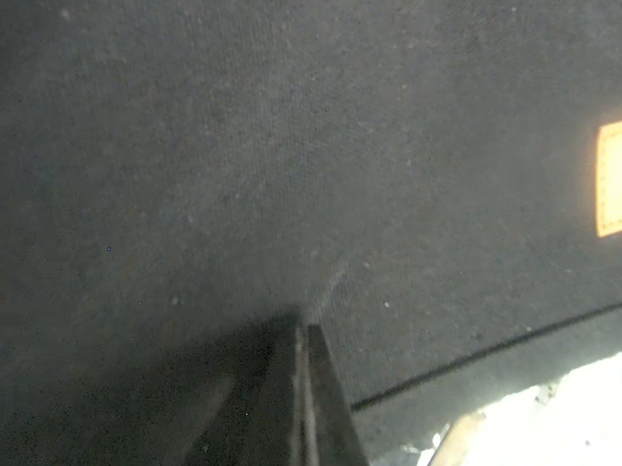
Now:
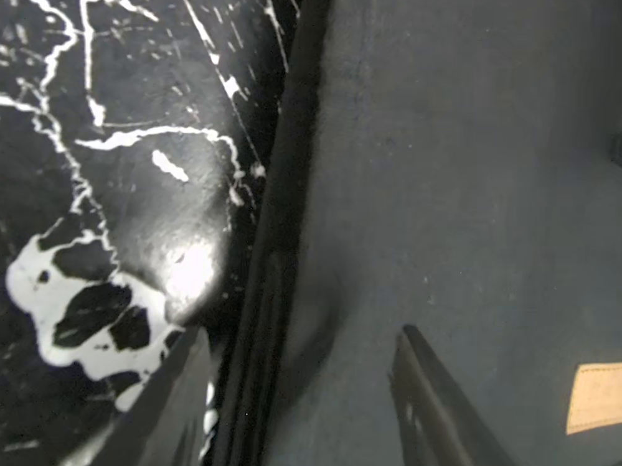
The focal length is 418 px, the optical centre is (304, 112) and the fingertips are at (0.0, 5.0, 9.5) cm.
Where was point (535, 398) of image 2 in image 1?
[513, 193]
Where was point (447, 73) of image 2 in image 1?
out of view
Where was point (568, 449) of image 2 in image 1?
[609, 257]
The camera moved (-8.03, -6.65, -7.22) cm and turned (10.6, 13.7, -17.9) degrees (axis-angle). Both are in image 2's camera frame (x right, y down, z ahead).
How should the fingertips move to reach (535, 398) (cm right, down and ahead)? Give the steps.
Same point in image 1: (513, 193)
Lens distortion: small
Corrected for the turn = (513, 193) rotated by (-10.6, -13.7, 17.9) degrees = (365, 312)
Parallax in x = 365 − 535 = -170 px
Pixels from centre = 365 − 304 = 61 px
Depth = (focal length × move right − pixels from centre × move ahead) ÷ parallax = (418 × (-8.03) − 61 × (-7.22)) ÷ (-170) = (-3356.54 − (-440.42)) ÷ (-170) = -2916.12 ÷ (-170) = 17.2 cm
Right of the camera ≈ 9.6 cm
Down from the camera ≈ 11.0 cm
Offset = (right, down, depth) − fingertips = (9.6, 11.0, 17.2) − (0.0, 5.0, 9.5) = (9.6, 6.0, 7.7) cm
Would the fingertips close on that exact spot? no
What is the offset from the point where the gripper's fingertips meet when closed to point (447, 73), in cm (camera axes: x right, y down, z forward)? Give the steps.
Same point in image 1: out of view, so can't triangulate
Estimated depth ≈ 13.1 cm
Right of the camera = (x − centre x) × depth ÷ focal length = (447 − 304) × 13.1 ÷ 418 = 4.5 cm
Down from the camera = (y − centre y) × depth ÷ focal length = (73 − 112) × 13.1 ÷ 418 = -1.2 cm
Offset = (right, down, depth) − fingertips = (4.5, -1.2, 13.1) − (0.0, 5.0, 9.5) = (4.5, -6.2, 3.6) cm
Would the fingertips close on that exact spot? no
